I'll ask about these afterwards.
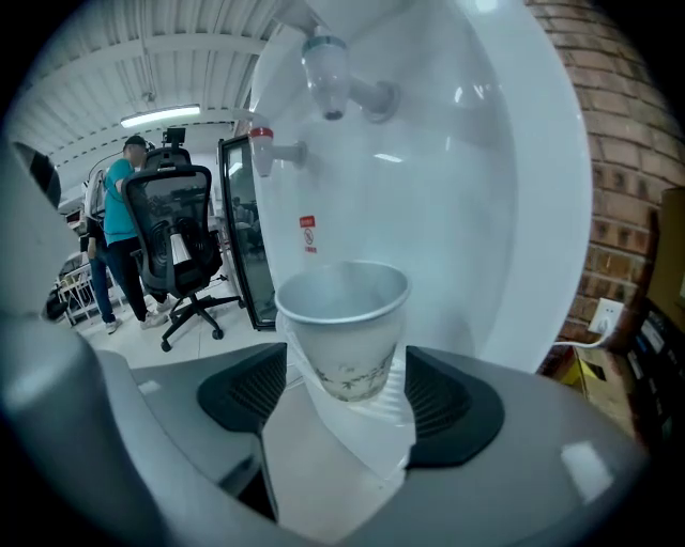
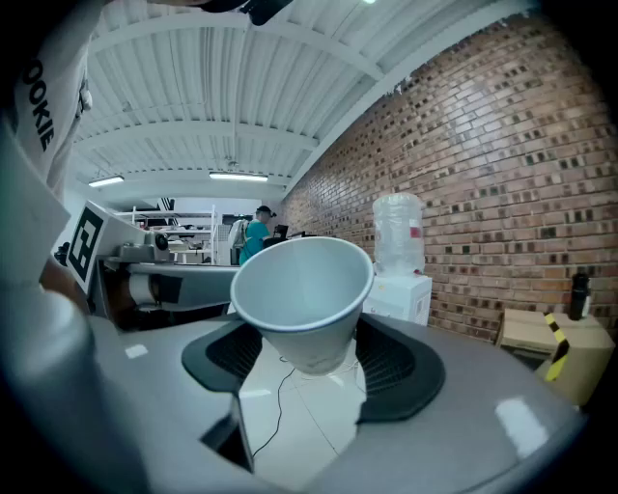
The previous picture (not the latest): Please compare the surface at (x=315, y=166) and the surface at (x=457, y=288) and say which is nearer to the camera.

The surface at (x=457, y=288).

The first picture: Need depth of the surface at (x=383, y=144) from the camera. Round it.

Looks like 0.10 metres.

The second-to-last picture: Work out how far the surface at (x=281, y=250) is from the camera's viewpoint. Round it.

The surface at (x=281, y=250) sits about 0.22 metres away.

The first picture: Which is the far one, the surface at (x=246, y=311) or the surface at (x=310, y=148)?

It would be the surface at (x=246, y=311).

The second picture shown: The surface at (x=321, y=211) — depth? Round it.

Depth: 2.06 metres.

